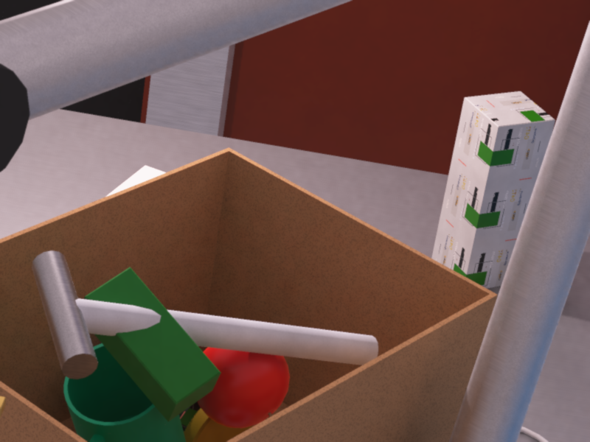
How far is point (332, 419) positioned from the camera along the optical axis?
1.402 m

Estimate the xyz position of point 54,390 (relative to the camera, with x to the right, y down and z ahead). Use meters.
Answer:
(-0.208, 0.147, 1.631)

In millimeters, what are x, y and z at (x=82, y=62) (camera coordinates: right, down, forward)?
(-102, -76, 906)

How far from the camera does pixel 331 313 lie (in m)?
1.652

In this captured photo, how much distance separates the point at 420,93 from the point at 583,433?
1368 millimetres

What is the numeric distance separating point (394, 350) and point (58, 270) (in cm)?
26.2

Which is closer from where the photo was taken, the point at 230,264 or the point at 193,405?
the point at 193,405

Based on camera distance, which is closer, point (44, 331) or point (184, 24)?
point (184, 24)

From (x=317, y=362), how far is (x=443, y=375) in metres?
0.197

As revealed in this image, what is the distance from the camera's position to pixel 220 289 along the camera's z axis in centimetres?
174.0

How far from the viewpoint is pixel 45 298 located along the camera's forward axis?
4.622 ft

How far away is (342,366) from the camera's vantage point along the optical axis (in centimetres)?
166.3

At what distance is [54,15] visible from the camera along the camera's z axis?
90.8cm

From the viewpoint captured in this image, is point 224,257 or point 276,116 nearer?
point 224,257

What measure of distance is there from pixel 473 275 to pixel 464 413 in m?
0.510

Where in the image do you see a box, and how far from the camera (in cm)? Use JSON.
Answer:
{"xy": [490, 183], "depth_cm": 188.6}

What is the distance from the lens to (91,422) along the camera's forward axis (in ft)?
4.706

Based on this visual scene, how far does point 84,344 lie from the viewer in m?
1.370
